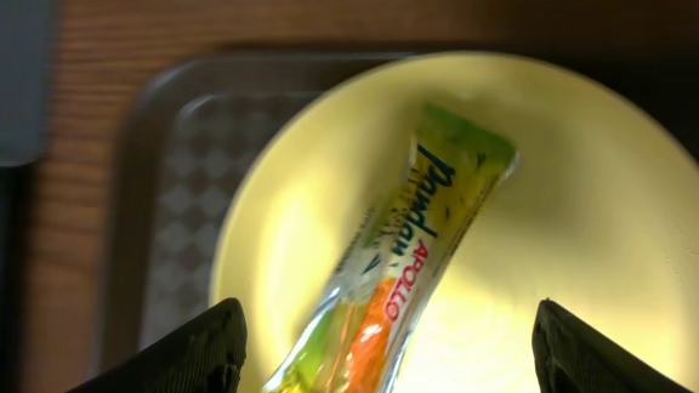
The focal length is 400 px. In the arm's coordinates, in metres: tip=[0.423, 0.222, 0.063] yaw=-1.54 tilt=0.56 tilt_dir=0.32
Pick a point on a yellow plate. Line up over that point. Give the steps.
Yellow plate: pixel (602, 234)
Spot straight below the gripper: (408, 301)
Offset right in the picture ≈ 0.070 m
Offset up in the picture ≈ 0.025 m
Picture right, in the arm's axes = (cos(yaw), sin(yaw)) = (cos(-1.54), sin(-1.54)) = (0.031, -1.000)
Picture up, in the arm's axes = (-sin(yaw), cos(yaw)) = (1.000, 0.031)
Move = offset right · picture right + offset up · picture up = 0.070 · (0.031, -1.000) + 0.025 · (1.000, 0.031) = (0.027, -0.069) m
Target = tip + move = (0.423, 0.222) + (0.027, -0.069) = (0.450, 0.153) m
Length of the move = √(0.027² + (-0.069)²) = 0.074 m
Lined up before the move (within 0.02 m)? 0.074 ≥ 0.02, so no
